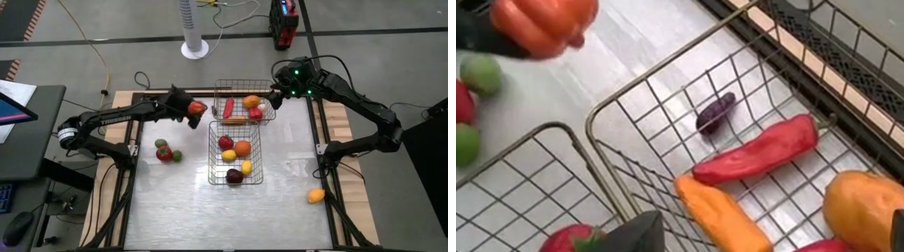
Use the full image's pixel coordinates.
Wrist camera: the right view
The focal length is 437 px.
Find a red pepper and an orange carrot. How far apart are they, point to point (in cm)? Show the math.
Red pepper: at (757, 151), depth: about 41.0 cm
Orange carrot: at (723, 224), depth: about 38.1 cm
Difference in the image plane: about 7.1 cm
Depth difference = 41.0 - 38.1 = 2.9 cm
Straight-line distance = sqrt(difference in the image plane^2 + depth difference^2) = sqrt(7.1^2 + 2.9^2) = 7.7 cm
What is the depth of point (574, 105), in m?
0.519
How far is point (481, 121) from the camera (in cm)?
53.3
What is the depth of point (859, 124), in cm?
41.8
